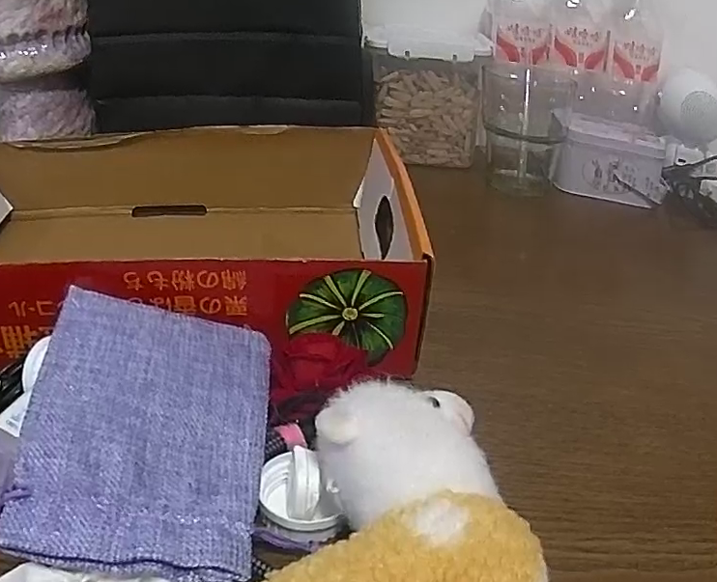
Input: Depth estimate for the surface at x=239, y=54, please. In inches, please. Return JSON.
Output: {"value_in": 25}
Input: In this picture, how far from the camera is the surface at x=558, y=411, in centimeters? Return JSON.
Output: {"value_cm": 37}
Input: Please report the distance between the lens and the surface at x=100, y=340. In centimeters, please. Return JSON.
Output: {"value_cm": 29}
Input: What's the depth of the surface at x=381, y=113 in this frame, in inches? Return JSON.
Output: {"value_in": 26}
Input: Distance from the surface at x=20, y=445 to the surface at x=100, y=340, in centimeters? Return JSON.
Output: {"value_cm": 7}
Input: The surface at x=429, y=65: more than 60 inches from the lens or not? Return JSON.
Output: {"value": false}
